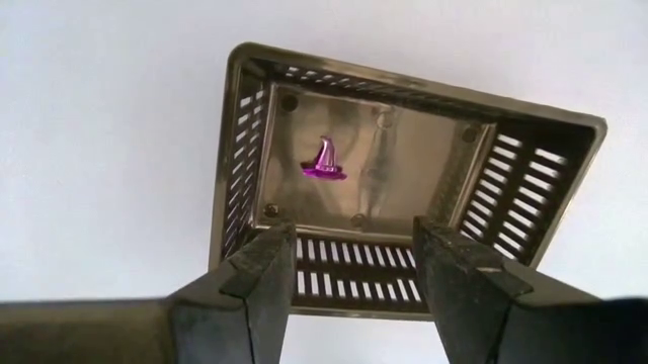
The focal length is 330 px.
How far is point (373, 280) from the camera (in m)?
0.173
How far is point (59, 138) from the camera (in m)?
0.159
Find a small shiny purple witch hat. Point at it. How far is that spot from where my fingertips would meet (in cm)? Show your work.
Where the fingertips would meet: pixel (355, 239), depth ≈ 10.9 cm
Small shiny purple witch hat: pixel (322, 168), depth ≈ 17.5 cm
Forward = object depth − fingertip depth = 17.5 − 10.9 = 6.6 cm
Right of the fingertips ≈ -1.1 cm
Down from the fingertips ≈ -2.7 cm
Distance = √(forward² + right² + down²) = √(6.6² + (-1.1)² + (-2.7)²) = 7.2 cm
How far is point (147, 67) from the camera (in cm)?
15.3
